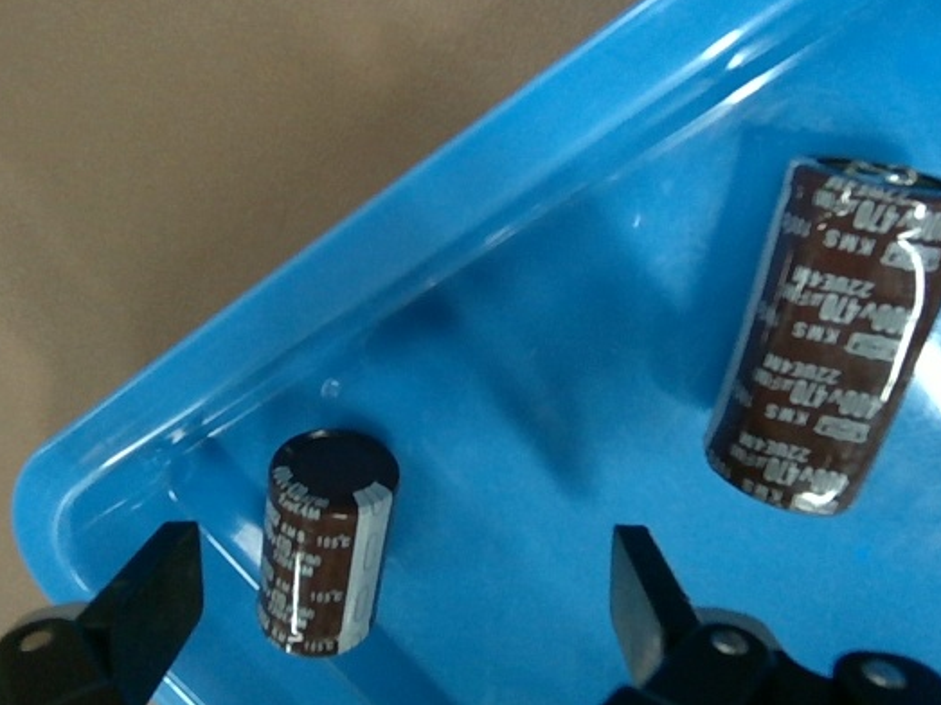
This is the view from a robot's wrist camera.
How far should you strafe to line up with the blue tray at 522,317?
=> 2.6 centimetres to the right
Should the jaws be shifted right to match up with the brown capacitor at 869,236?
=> Yes
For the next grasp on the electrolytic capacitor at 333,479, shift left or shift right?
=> Left
